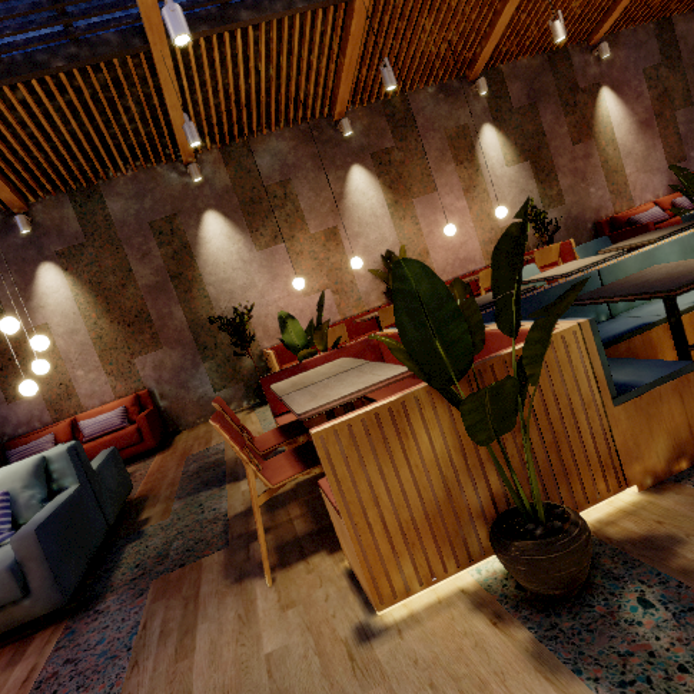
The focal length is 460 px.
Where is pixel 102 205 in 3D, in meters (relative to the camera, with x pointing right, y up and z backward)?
(-3.91, 2.25, -7.03)

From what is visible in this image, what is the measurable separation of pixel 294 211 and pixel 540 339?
7085 millimetres

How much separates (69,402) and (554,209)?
9404 millimetres

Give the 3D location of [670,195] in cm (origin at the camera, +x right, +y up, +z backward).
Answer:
(625, 295, -957)

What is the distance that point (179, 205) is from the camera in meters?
7.35

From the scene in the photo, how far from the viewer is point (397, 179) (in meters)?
8.38

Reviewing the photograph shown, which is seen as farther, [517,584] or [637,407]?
[637,407]

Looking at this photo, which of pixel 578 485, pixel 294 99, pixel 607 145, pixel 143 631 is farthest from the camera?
pixel 607 145

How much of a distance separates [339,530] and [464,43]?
340 inches

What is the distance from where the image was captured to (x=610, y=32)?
9.52 metres

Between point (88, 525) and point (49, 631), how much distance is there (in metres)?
0.76

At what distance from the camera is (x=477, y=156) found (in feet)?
28.9

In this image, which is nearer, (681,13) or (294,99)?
(294,99)

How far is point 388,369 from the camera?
8.33ft

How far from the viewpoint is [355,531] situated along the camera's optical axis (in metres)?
1.75

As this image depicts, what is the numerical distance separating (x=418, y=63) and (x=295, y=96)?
2.21 m

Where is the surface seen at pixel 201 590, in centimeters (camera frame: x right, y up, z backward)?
(-80, -132, -241)

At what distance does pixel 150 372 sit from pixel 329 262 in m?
3.56

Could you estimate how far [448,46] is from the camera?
7.89 metres

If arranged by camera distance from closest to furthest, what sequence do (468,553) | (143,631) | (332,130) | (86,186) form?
(468,553) < (143,631) < (86,186) < (332,130)

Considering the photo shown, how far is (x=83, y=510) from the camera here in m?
3.15

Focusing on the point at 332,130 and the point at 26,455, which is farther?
the point at 332,130

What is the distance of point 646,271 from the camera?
9.29ft
